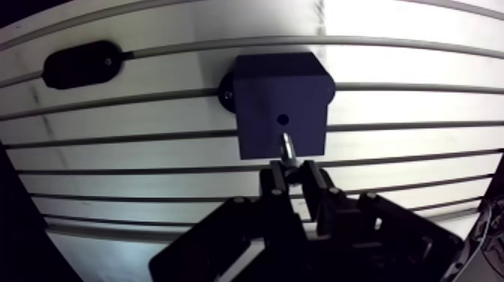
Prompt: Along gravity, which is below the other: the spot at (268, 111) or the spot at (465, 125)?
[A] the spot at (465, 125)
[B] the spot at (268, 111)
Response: A

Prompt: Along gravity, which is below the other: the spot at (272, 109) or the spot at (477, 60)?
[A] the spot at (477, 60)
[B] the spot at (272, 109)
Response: A

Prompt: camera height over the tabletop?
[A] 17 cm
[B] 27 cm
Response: B

